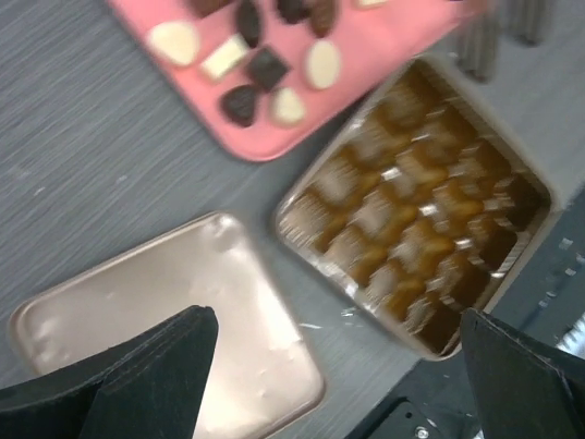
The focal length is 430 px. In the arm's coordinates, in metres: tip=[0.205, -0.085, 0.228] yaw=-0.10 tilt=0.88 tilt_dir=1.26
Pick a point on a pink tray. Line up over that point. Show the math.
Pink tray: at (378, 38)
Going straight down, the gripper lands at: (274, 279)
Gap right in the image ≈ 0.090 m
Gap up in the image ≈ 0.209 m
Image right, in the arm's axes = (cos(yaw), sin(yaw)) = (cos(-0.10), sin(-0.10)) = (0.995, -0.100)
Image up, in the arm's axes = (-sin(yaw), cos(yaw)) = (0.100, 0.995)
Move = gap right × image right + gap up × image up = 0.090 × (0.995, -0.100) + 0.209 × (0.100, 0.995) = (0.110, 0.199) m
New position = tip + move = (0.205, -0.085) + (0.110, 0.199) = (0.315, 0.114) m
Length of the move = √(0.110² + 0.199²) = 0.227 m
Lined up already (within 0.02 m)? 0.227 ≥ 0.02, so no
